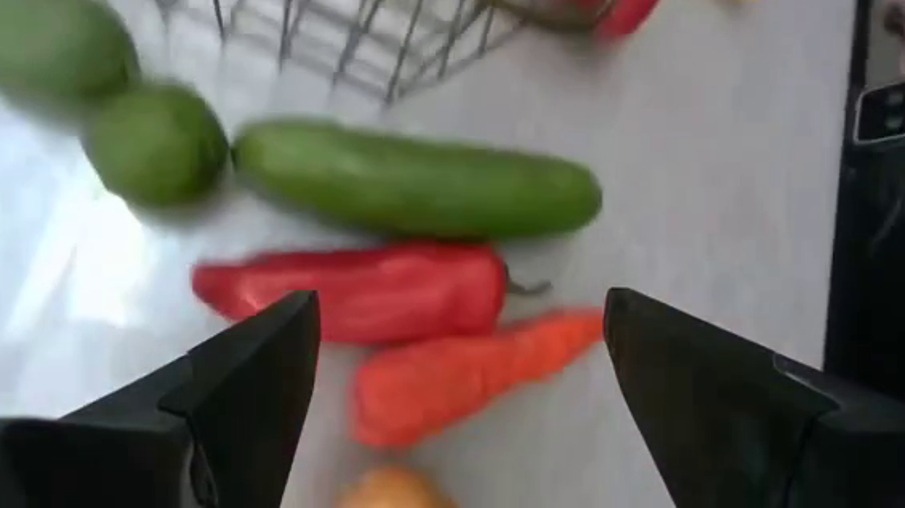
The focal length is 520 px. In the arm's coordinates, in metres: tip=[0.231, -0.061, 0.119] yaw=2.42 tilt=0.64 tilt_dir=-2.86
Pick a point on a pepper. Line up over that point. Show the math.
Pepper: pixel (404, 292)
Where the gripper would land: (351, 317)
Offset right in the picture ≈ 0.019 m
Offset up in the picture ≈ 0.009 m
Picture right, in the arm's axes = (cos(yaw), sin(yaw)) = (cos(2.42), sin(2.42)) = (-0.751, 0.661)
Picture up, in the arm's axes = (-sin(yaw), cos(yaw)) = (-0.661, -0.751)
Move = offset right · picture right + offset up · picture up = 0.019 · (-0.751, 0.661) + 0.009 · (-0.661, -0.751) = (-0.020, 0.006) m
Goal = tip + move = (0.231, -0.061) + (-0.020, 0.006) = (0.211, -0.055) m
Length of the move = √((-0.020)² + 0.006²) = 0.021 m
Lined up already (within 0.02 m)? 0.021 ≥ 0.02, so no
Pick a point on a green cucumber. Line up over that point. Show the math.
Green cucumber: pixel (394, 185)
Where the gripper would land: (351, 317)
Offset right in the picture ≈ 0.013 m
Offset up in the picture ≈ 0.049 m
Picture right, in the arm's axes = (cos(yaw), sin(yaw)) = (cos(2.42), sin(2.42)) = (-0.751, 0.661)
Picture up, in the arm's axes = (-sin(yaw), cos(yaw)) = (-0.661, -0.751)
Move = offset right · picture right + offset up · picture up = 0.013 · (-0.751, 0.661) + 0.049 · (-0.661, -0.751) = (-0.042, -0.028) m
Goal = tip + move = (0.231, -0.061) + (-0.042, -0.028) = (0.189, -0.089) m
Length of the move = √((-0.042)² + (-0.028)²) = 0.050 m
Lined up already (within 0.02 m)? 0.050 ≥ 0.02, so no
